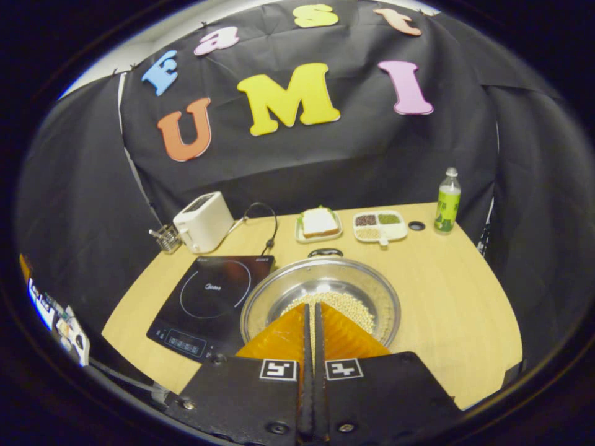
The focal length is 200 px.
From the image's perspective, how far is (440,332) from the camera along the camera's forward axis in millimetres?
243

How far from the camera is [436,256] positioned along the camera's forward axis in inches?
16.41

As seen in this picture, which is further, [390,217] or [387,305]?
[390,217]

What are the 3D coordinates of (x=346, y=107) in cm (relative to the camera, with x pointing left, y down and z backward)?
(-17.6, -49.8, -62.2)

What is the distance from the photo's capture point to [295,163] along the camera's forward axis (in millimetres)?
777

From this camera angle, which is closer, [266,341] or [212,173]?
[266,341]

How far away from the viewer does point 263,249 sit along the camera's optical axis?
0.628 meters

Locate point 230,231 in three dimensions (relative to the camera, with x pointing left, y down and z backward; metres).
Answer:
(0.270, 0.037, -0.777)

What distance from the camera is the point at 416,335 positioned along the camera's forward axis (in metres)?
0.262

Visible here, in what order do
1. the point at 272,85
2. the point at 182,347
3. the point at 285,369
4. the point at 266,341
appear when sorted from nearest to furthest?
the point at 285,369 → the point at 266,341 → the point at 182,347 → the point at 272,85

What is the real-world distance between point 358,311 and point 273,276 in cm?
19.6

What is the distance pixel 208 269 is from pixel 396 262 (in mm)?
496

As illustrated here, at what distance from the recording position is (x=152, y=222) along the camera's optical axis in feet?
2.602

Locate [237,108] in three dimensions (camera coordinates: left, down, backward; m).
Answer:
(0.254, -0.529, -0.664)

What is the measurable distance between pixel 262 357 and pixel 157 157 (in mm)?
1075

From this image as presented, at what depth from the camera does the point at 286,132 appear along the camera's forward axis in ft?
2.343

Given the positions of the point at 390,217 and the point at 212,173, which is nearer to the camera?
the point at 390,217

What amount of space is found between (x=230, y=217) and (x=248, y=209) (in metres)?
0.092

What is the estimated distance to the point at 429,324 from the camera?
0.271 metres

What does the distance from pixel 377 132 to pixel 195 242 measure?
2.657 ft

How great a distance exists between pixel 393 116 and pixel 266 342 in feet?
2.738

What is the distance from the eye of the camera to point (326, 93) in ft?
1.973

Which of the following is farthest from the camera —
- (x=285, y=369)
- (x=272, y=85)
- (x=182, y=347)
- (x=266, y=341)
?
(x=272, y=85)
